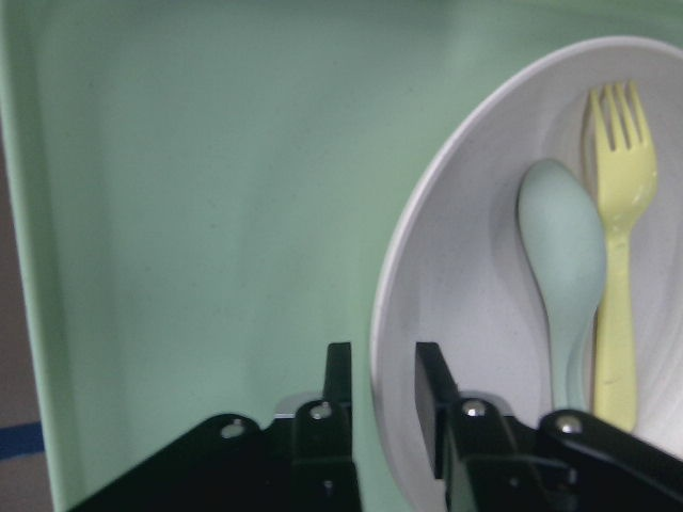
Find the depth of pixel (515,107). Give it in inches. 6.7 inches
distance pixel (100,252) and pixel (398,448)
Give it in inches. 4.3 inches
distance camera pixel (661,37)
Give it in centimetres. 20.0 centimetres
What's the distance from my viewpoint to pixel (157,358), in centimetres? 14.7 centimetres
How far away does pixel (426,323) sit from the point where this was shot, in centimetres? 16.8 centimetres
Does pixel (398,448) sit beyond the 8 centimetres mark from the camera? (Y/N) Y
